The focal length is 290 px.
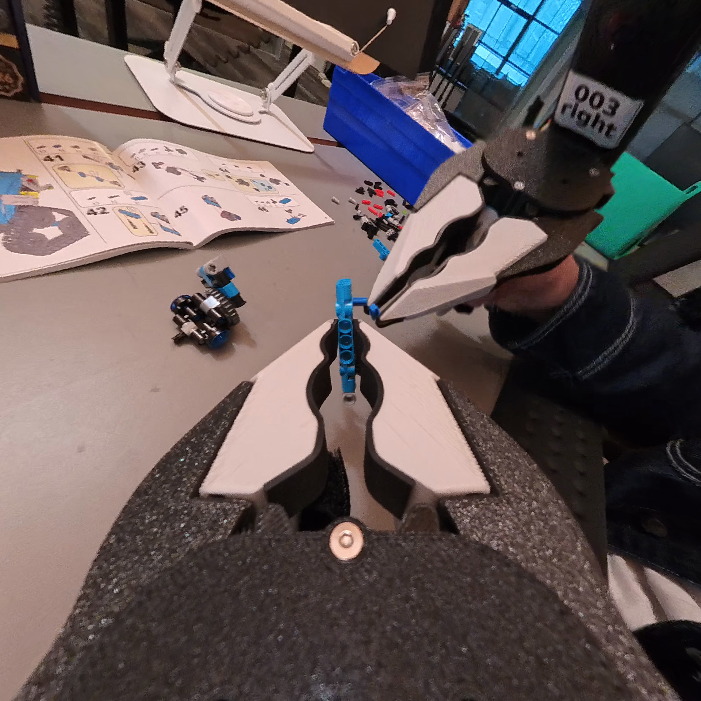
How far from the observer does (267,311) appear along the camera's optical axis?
0.775ft

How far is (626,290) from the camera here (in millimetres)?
251

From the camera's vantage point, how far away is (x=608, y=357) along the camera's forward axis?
25.6 centimetres

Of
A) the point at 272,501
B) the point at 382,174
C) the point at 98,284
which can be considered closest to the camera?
the point at 272,501

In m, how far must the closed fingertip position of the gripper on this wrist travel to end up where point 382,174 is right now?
0.497

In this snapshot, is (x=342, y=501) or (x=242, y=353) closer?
(x=342, y=501)

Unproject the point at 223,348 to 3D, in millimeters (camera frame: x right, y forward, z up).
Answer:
(-86, 199, 2)

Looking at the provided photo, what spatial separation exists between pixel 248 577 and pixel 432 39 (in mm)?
1878

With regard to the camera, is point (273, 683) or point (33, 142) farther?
point (33, 142)

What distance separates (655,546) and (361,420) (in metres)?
0.263

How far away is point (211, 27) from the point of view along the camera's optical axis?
1.800 metres

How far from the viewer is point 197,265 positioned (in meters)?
0.232

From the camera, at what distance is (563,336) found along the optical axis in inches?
10.26

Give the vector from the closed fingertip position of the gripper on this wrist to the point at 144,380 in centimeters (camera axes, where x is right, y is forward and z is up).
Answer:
(-11.6, 1.3, -3.2)

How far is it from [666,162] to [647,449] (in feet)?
20.767

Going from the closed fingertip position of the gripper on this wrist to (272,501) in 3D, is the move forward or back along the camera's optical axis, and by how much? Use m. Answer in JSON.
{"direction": "back", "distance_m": 0.088}

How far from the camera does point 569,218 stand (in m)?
0.162

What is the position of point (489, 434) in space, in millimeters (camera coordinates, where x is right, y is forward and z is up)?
(36, 77, -22)

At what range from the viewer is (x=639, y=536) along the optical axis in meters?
0.247

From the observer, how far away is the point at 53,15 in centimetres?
109.0

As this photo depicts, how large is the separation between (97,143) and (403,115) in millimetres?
421

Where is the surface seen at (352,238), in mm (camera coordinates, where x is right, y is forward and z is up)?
(3, 366, 140)

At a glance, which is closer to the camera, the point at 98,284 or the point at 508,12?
the point at 98,284

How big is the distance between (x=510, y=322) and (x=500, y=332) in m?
0.020

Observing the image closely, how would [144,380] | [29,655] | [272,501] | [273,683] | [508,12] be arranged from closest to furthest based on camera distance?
[273,683]
[272,501]
[29,655]
[144,380]
[508,12]

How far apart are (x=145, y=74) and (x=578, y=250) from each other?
1.194 meters

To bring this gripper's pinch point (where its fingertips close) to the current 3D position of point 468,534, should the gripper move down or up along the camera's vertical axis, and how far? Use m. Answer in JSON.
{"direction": "down", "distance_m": 0.050}
